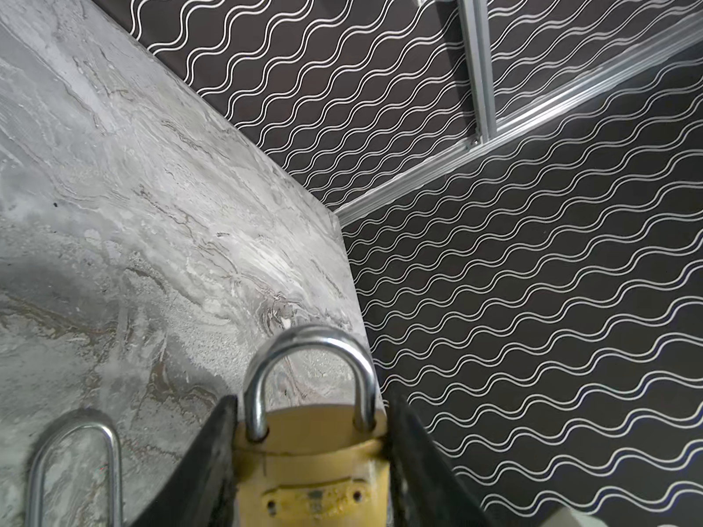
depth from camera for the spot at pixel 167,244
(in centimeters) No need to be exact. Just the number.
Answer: 28
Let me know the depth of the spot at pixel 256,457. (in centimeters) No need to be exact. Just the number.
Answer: 7
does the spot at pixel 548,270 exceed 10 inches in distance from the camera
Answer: yes
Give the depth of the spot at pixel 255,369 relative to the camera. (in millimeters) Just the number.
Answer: 80
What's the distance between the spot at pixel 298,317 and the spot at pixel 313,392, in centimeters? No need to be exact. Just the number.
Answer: 10
